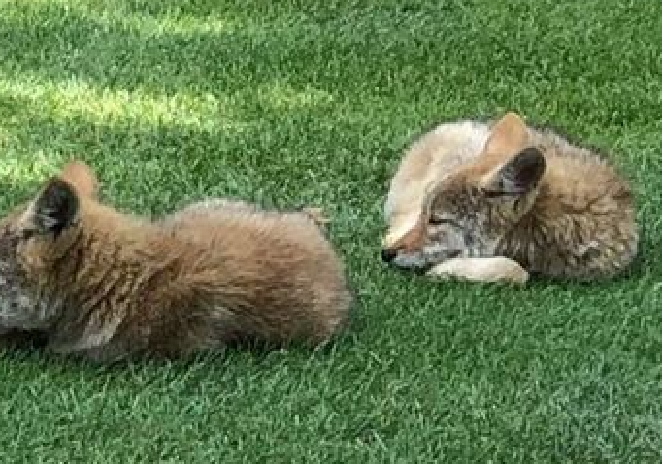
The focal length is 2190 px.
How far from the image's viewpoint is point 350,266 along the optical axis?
666 centimetres

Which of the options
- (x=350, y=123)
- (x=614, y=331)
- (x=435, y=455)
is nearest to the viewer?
(x=435, y=455)

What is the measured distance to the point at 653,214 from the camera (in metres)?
7.27

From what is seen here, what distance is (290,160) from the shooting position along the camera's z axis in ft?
25.3

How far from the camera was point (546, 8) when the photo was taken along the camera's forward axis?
9.80m

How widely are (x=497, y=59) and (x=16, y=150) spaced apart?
94.8 inches

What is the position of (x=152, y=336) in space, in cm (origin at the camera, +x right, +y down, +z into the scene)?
(-46, 27, 566)

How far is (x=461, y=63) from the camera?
906cm

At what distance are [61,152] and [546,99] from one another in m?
2.10

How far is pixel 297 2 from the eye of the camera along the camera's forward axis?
32.0 ft

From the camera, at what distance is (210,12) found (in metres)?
9.51

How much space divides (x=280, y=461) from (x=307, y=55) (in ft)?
13.3

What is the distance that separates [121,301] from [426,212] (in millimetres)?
1317

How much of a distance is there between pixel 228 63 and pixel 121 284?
3.27 m

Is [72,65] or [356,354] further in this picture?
[72,65]

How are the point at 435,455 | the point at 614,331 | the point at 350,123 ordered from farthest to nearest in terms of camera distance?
the point at 350,123
the point at 614,331
the point at 435,455

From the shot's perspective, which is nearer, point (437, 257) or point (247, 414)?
point (247, 414)

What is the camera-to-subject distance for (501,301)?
6.41 meters

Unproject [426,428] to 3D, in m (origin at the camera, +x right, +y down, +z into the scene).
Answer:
(0.23, 0.48, 5.36)

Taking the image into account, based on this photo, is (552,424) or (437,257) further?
(437,257)

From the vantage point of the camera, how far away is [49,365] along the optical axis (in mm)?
5698

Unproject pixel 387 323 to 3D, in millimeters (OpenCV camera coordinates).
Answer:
(156, 254, 6122)

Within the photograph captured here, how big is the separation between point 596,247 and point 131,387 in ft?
5.61
